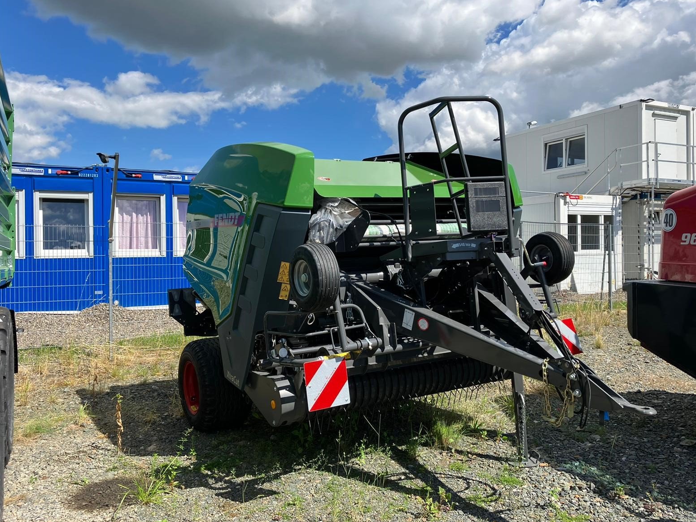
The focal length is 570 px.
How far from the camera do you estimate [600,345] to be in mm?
8486

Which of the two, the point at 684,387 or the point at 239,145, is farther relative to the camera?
the point at 684,387

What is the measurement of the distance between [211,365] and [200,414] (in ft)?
1.37

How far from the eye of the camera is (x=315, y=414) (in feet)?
13.0

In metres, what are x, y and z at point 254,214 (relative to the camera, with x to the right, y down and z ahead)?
(-0.66, -0.33, 4.00)

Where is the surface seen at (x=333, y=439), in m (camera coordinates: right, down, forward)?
(-0.12, 1.43, 4.57)

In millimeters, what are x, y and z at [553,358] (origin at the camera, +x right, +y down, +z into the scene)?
(1247, 592, 3458)

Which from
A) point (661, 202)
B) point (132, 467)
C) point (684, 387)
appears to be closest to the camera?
point (132, 467)

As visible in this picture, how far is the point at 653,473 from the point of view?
12.9 ft

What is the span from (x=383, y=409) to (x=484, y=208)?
88.7 inches

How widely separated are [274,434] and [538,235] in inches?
107

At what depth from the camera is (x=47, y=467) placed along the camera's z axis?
4.19m

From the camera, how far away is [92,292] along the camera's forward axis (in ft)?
35.3

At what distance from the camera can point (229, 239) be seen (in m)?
4.38

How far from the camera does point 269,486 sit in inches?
149

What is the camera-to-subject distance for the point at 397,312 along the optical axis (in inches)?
149

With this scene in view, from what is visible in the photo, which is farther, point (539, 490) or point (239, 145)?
point (239, 145)

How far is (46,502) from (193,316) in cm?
232

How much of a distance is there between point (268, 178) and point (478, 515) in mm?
2502

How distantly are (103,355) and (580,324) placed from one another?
307 inches

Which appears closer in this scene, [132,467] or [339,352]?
[339,352]

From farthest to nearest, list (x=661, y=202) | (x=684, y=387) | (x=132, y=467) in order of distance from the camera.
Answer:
(x=661, y=202) → (x=684, y=387) → (x=132, y=467)

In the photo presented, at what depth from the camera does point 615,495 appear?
3.59 meters
